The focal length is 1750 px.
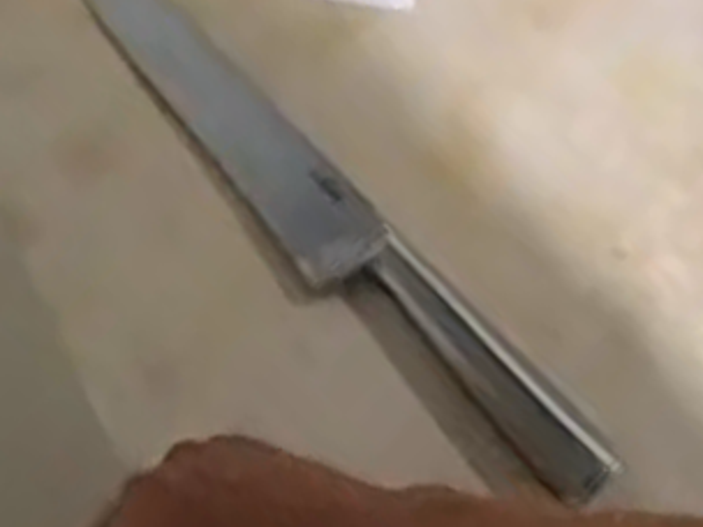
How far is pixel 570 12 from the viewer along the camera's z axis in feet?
2.571

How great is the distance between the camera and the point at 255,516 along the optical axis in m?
0.558

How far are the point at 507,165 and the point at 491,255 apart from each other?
4.3 centimetres

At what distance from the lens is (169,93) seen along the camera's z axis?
74.1 cm

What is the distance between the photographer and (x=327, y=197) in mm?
732

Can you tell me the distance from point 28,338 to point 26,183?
68 millimetres

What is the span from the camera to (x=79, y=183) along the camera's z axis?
0.731 m

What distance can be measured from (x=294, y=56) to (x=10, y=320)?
166 mm

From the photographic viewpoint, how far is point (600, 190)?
75.1 centimetres

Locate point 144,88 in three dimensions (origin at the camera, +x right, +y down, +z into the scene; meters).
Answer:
(-0.088, -0.074, 0.741)

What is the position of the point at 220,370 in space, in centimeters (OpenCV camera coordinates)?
(-5.3, 4.4, 70.7)

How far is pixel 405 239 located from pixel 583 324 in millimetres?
81

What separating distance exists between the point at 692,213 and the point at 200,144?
0.692 feet

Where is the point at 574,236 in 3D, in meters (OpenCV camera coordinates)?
(0.093, -0.011, 0.742)

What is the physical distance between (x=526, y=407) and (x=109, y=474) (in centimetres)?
16.9

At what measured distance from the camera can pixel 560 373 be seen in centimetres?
71.3

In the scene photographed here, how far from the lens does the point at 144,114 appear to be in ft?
2.424

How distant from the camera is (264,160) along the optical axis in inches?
28.95
